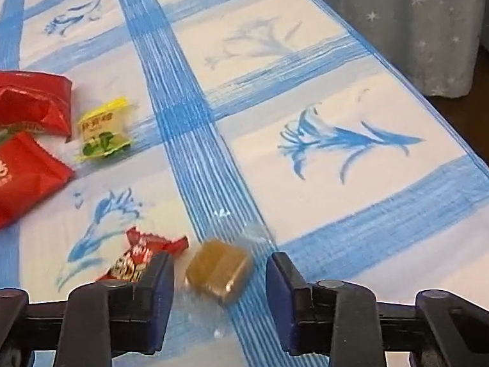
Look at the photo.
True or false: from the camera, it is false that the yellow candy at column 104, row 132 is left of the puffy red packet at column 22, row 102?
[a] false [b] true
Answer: [b]
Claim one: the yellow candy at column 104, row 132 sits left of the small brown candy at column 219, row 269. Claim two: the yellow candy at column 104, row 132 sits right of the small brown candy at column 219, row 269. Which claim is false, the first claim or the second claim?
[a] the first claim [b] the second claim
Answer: [b]
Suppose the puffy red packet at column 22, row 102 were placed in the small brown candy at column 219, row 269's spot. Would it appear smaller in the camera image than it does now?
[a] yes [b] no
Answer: [b]
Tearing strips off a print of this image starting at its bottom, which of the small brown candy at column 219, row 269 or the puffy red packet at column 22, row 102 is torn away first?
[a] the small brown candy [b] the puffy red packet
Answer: [a]
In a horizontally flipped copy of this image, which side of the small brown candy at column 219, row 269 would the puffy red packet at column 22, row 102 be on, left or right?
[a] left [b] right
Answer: [b]
